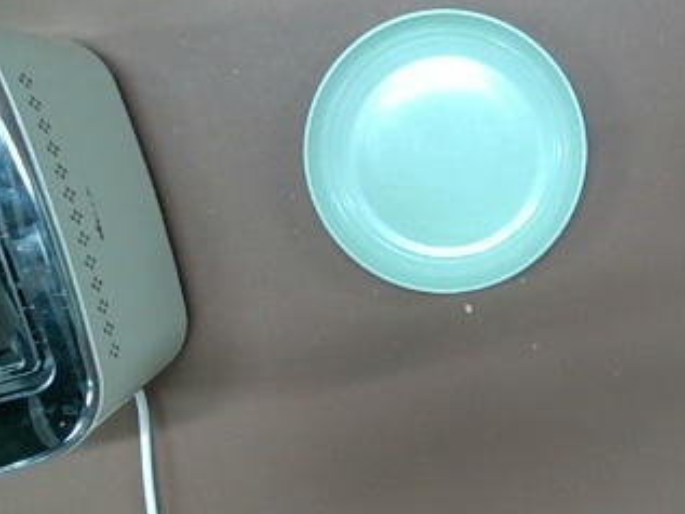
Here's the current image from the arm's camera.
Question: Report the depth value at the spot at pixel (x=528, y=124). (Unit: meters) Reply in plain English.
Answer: The spot at pixel (x=528, y=124) lies at roughly 0.582 m from the camera.

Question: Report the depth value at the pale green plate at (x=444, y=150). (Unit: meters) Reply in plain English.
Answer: The pale green plate at (x=444, y=150) lies at roughly 0.595 m from the camera.

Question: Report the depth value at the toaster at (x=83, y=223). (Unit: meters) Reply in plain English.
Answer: The toaster at (x=83, y=223) lies at roughly 0.496 m from the camera.

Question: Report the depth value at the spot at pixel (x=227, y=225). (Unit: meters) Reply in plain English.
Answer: The spot at pixel (x=227, y=225) lies at roughly 0.633 m from the camera.

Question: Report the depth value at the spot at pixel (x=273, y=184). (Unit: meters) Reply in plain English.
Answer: The spot at pixel (x=273, y=184) lies at roughly 0.624 m from the camera.

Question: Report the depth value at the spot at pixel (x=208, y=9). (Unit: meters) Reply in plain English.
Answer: The spot at pixel (x=208, y=9) lies at roughly 0.608 m from the camera.

